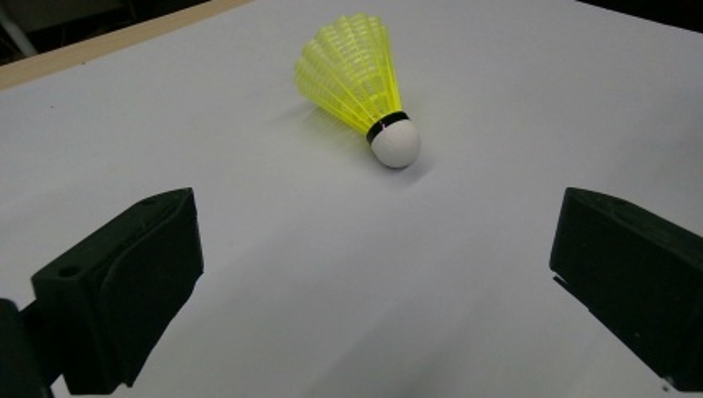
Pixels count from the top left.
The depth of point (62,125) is 228 millimeters.
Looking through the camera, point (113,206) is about 182 millimeters away.
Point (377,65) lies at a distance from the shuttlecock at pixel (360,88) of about 16 millimeters.
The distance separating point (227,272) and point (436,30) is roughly 270 millimeters.
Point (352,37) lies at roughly 191 millimeters from the camera.
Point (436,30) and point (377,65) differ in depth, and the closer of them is point (377,65).
